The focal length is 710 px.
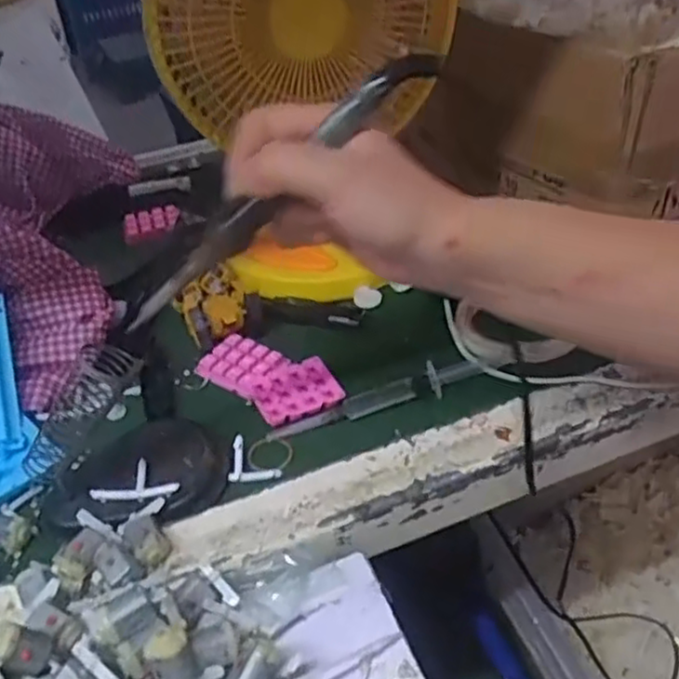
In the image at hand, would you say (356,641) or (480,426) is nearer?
(356,641)

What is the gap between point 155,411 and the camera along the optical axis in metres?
0.505

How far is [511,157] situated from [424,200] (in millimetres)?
332

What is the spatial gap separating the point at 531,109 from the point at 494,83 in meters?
0.038

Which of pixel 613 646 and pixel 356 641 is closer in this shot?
pixel 356 641

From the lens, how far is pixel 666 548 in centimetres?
93.2

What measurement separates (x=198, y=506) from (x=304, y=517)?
0.071 m

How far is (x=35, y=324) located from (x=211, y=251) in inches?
10.84

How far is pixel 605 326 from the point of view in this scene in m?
0.356

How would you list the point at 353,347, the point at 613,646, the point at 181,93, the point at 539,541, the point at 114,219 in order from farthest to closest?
the point at 539,541 → the point at 613,646 → the point at 114,219 → the point at 353,347 → the point at 181,93

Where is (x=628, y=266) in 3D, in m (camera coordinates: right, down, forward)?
(0.143, -0.036, 0.350)

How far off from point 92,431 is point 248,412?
0.113 meters

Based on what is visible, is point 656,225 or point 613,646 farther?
point 613,646

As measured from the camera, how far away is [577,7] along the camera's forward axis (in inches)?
24.06

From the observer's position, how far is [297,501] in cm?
43.0

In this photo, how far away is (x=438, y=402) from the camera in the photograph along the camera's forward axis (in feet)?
1.656

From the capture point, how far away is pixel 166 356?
558mm

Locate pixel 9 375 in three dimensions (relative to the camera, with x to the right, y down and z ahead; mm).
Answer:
(-237, 26, 509)

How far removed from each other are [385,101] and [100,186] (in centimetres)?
36.4

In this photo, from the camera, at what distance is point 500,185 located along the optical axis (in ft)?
2.225

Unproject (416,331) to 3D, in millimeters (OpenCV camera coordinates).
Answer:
(61, -6, 563)

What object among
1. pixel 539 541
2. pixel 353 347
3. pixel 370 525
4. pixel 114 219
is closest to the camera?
pixel 370 525

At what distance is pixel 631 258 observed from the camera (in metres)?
0.353
